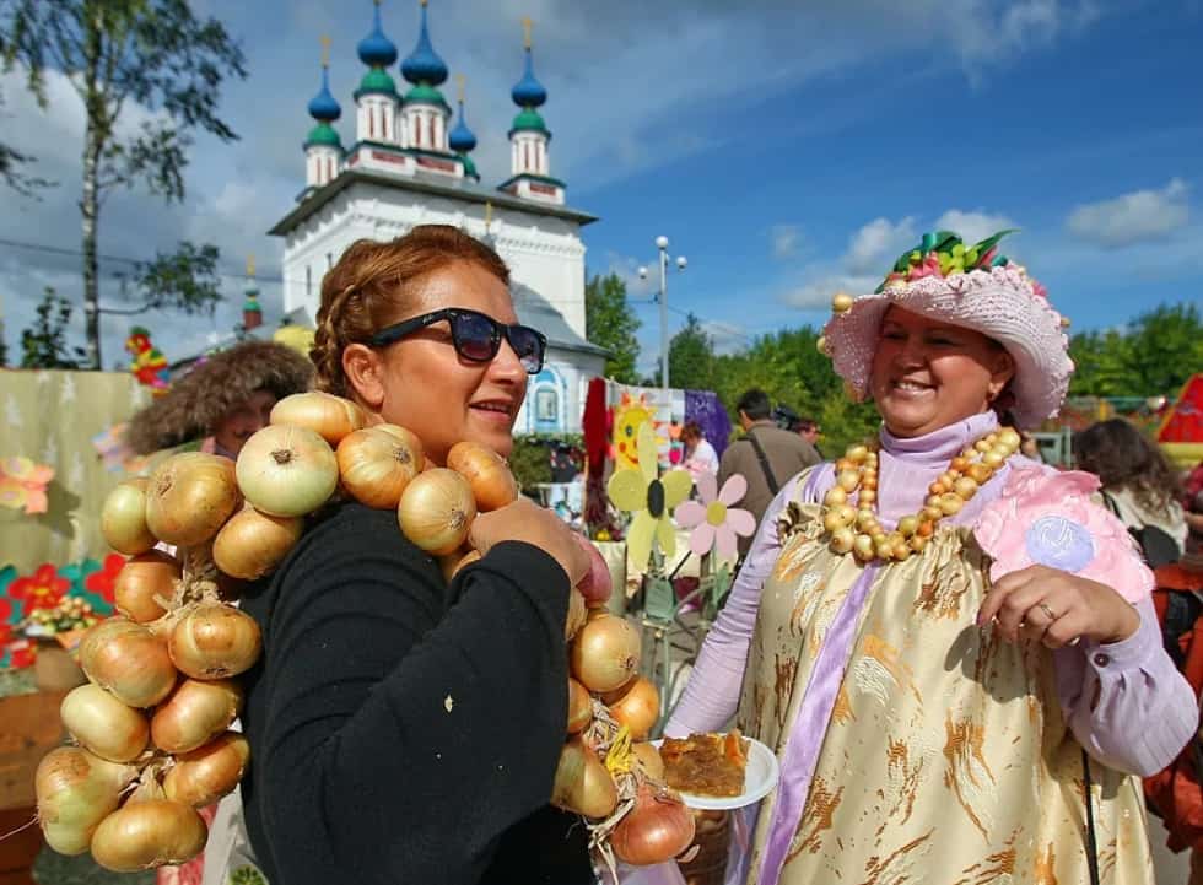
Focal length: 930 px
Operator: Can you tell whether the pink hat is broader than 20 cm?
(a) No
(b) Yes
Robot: b
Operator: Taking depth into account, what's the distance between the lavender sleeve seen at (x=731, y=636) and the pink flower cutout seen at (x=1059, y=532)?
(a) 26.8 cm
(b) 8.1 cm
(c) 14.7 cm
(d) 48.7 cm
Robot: d
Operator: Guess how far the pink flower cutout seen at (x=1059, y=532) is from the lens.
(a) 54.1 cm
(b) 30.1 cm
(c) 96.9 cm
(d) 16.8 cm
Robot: c
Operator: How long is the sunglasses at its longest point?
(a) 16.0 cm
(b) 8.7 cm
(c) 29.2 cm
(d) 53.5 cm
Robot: a
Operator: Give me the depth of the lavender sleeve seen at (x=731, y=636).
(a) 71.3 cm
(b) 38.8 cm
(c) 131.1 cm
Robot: c
